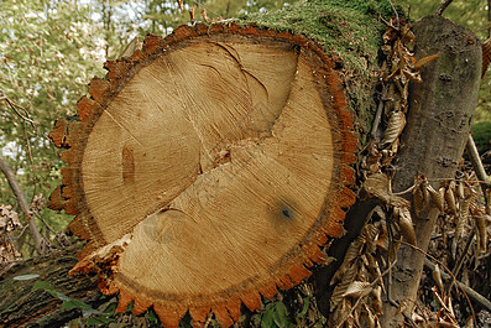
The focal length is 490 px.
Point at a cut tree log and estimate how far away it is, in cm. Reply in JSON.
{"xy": [207, 170], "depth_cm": 91.3}
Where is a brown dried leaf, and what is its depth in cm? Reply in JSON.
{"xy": [481, 229], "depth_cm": 100.1}
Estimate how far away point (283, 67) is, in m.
0.91
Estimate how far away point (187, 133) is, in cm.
92.7
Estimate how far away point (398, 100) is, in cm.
104.6
